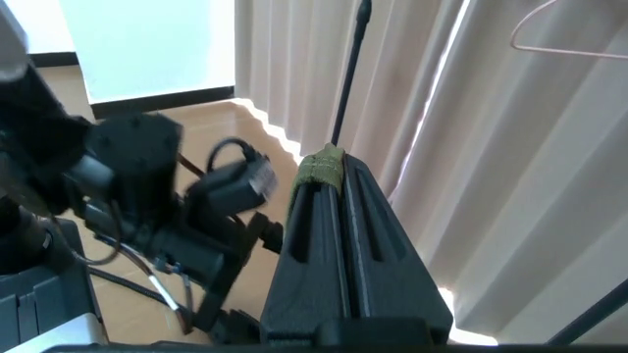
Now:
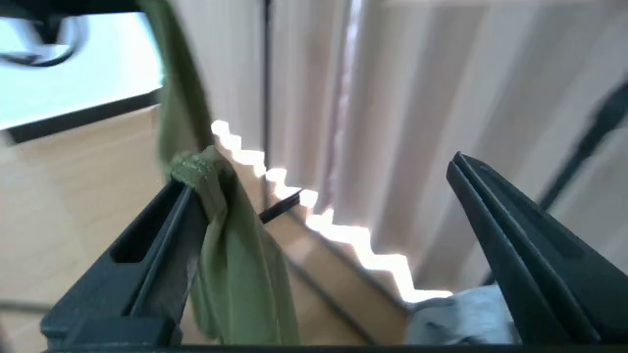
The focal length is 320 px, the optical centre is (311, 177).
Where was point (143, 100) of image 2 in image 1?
[218, 94]
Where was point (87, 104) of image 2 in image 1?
[166, 91]
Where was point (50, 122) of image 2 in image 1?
[132, 102]
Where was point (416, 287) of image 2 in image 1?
[460, 327]
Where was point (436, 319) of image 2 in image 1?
out of view
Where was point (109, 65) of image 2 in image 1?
[192, 58]
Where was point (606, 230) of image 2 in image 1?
out of view
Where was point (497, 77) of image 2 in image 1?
[600, 132]
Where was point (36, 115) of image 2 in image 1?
[122, 94]
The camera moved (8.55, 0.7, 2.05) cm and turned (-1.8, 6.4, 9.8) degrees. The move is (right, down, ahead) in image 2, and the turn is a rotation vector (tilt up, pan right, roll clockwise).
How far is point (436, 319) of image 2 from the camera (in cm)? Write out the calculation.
In image 1: out of view, so can't triangulate
Depth ≈ 49.4 cm
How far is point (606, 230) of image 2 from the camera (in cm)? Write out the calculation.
In image 1: out of view, so can't triangulate
Depth ≈ 61.7 cm
